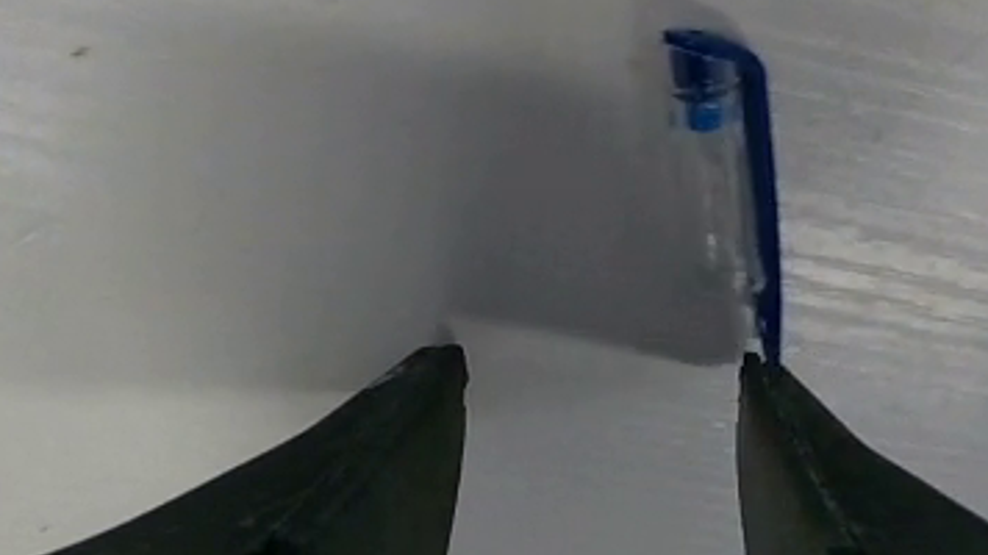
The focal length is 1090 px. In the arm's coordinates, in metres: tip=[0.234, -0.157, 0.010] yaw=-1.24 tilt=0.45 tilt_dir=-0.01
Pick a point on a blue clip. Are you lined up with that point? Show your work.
Blue clip: at (720, 84)
Going straight down, the gripper lands at: (587, 358)
Error right in the picture ≈ 0.017 m
Error up in the picture ≈ 0.040 m
Picture right, in the arm's axes = (cos(yaw), sin(yaw)) = (cos(-1.24), sin(-1.24)) = (0.325, -0.946)
Picture up, in the arm's axes = (-sin(yaw), cos(yaw)) = (0.946, 0.325)
Move = error right · picture right + error up · picture up = 0.017 · (0.325, -0.946) + 0.040 · (0.946, 0.325) = (0.043, -0.003) m
Goal = tip + move = (0.234, -0.157) + (0.043, -0.003) = (0.277, -0.160) m
Distance to move = √(0.043² + (-0.003)²) = 0.043 m
Lined up (within 0.02 m)? 0.043 ≥ 0.02, so no
